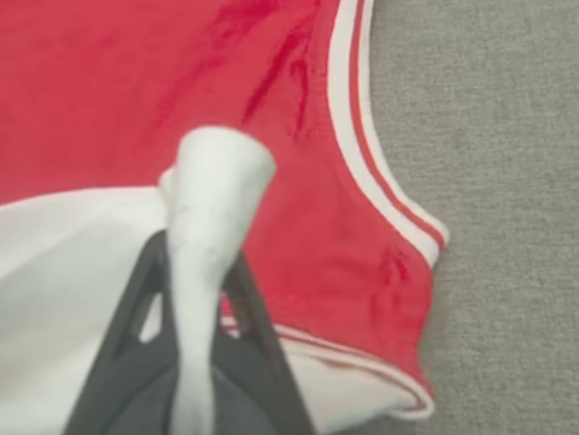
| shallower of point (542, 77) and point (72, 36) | point (542, 77) |
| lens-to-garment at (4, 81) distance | 29.5 cm |
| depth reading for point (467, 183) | 24.2 cm |
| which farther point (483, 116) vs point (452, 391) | point (483, 116) |
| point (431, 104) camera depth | 26.1 cm |
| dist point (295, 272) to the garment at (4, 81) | 16.7 cm |
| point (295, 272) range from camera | 22.3 cm |
